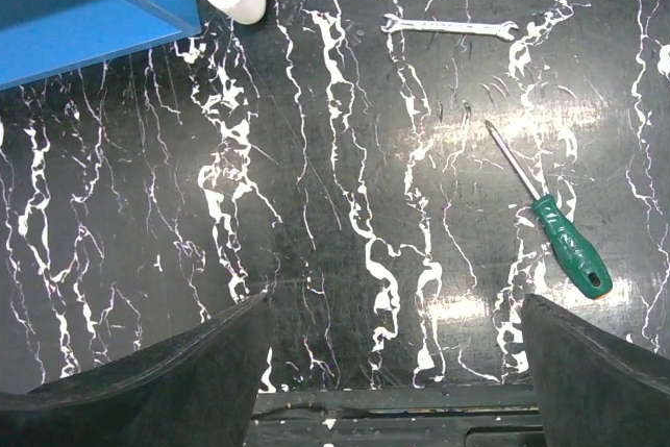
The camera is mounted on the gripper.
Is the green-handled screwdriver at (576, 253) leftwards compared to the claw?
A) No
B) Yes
A)
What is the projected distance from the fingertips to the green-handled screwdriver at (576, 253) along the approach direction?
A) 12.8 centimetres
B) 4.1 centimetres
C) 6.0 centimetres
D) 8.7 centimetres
A)
